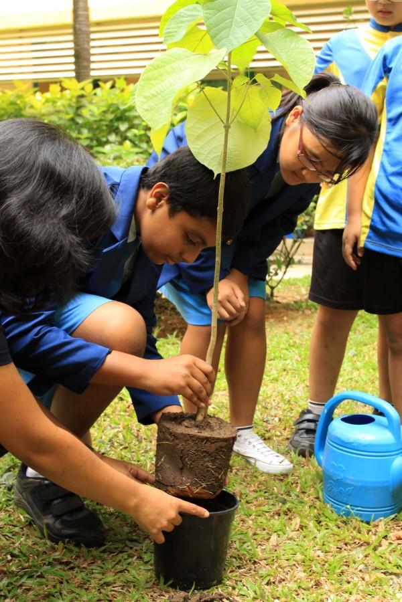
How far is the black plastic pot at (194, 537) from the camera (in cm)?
182.1
